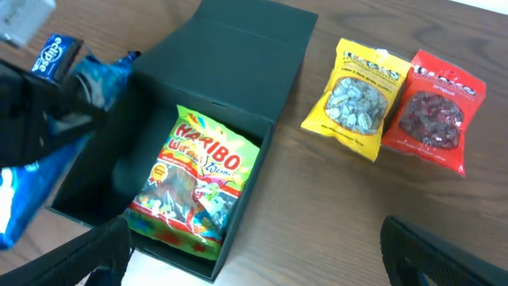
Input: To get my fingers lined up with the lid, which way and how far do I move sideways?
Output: left by 36 mm
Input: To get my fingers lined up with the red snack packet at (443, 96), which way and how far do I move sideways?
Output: right by 266 mm
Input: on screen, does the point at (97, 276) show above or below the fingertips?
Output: below
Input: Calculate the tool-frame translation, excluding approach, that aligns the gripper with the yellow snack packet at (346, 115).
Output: right by 130 mm; down by 44 mm
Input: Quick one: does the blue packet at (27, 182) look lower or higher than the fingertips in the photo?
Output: higher
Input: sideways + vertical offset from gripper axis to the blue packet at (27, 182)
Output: left by 187 mm; down by 48 mm
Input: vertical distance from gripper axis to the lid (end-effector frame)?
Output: up by 25 mm
